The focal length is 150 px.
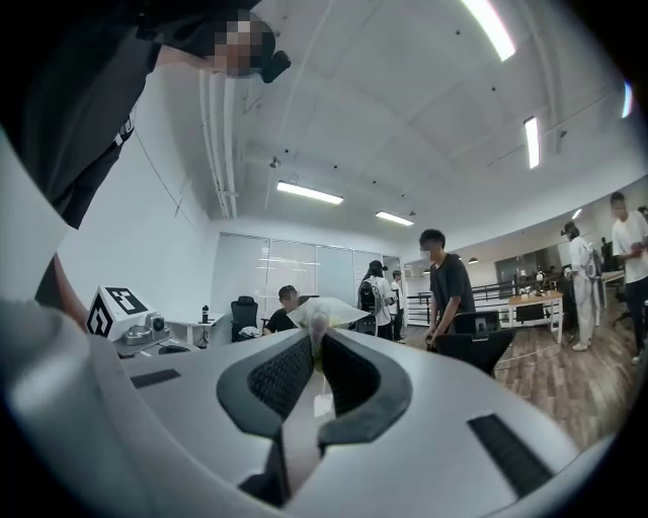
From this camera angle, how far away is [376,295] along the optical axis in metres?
1.92

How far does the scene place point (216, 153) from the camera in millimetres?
1457

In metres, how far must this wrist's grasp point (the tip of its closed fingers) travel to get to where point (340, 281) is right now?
3.80

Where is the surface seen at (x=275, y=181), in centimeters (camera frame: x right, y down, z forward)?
(-102.1, -167.2, 320.1)

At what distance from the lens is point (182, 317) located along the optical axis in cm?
164.6

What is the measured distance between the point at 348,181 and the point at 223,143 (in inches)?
103.00

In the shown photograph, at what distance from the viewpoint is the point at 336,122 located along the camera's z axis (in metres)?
2.12

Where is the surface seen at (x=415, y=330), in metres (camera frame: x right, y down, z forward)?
(2.787, 2.215, 3.847)

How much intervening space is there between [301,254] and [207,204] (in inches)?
91.40

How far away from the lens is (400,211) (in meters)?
4.48

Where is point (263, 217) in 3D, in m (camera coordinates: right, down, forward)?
(-1.353, -0.908, 3.441)

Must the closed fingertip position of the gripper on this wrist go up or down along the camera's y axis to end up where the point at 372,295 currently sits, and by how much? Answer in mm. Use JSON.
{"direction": "down", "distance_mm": 490}

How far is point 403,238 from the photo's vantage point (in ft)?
17.17

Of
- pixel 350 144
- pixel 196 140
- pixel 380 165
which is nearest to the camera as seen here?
pixel 196 140

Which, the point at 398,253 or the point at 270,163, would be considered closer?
the point at 270,163

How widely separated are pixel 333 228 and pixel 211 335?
380.1 cm

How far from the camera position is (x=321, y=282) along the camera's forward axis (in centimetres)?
361.2

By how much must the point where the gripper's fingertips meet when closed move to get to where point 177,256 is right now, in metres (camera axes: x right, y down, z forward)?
(-2.016, -0.038, 1.592)

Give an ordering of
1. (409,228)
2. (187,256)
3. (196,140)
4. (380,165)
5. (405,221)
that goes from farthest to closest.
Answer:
(409,228), (405,221), (380,165), (187,256), (196,140)

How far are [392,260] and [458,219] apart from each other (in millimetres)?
2442

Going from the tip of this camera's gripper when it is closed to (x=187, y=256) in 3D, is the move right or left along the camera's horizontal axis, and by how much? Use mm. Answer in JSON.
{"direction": "left", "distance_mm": 2135}

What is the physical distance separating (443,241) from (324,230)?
3071 millimetres

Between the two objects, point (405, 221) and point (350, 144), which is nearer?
point (350, 144)

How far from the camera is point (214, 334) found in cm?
243.7

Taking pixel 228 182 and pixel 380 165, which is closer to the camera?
pixel 228 182

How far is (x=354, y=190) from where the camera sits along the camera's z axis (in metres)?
3.68

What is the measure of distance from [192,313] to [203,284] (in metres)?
0.67
